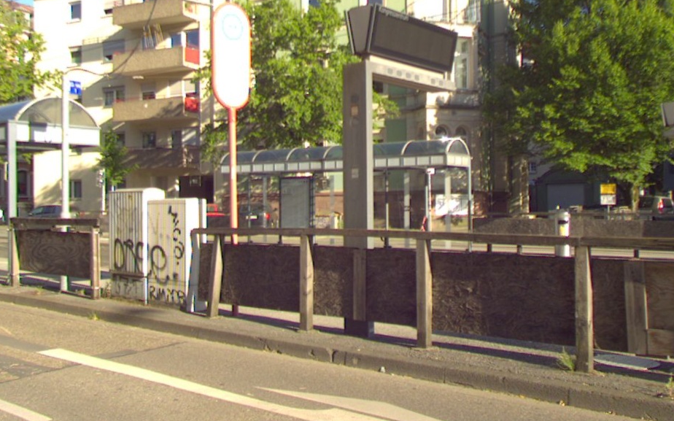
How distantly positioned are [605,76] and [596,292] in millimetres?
25447

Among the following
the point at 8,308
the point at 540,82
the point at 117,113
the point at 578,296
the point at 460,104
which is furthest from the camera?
the point at 117,113

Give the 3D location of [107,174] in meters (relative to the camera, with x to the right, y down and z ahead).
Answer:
(-14.10, -2.17, 44.11)

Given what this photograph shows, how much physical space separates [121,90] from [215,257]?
38048 mm

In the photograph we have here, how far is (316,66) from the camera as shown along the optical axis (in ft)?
109

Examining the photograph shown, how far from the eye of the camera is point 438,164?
18731 mm

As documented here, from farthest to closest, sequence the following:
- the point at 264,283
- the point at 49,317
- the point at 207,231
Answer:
the point at 49,317, the point at 207,231, the point at 264,283

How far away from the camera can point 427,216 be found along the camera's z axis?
20310 mm

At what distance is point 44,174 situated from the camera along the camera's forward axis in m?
46.4

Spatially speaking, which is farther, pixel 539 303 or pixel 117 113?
pixel 117 113

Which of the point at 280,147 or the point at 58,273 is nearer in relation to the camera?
the point at 58,273

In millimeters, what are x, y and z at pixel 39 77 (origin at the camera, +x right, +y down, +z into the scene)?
(-18298, -7914, 43785)

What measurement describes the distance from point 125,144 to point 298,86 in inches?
618

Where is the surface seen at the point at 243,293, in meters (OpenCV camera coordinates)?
(-1.04, 0.89, 8.09)

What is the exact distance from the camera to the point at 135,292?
30.6 ft

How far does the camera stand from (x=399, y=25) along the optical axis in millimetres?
7511

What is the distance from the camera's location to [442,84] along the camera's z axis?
8188mm

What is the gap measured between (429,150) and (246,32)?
10918 mm

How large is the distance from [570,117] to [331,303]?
24593 mm

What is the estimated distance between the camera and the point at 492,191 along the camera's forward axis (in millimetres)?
40551

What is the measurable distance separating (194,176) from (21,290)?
1208 inches

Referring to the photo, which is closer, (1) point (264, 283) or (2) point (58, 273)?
(1) point (264, 283)

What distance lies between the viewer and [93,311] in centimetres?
889
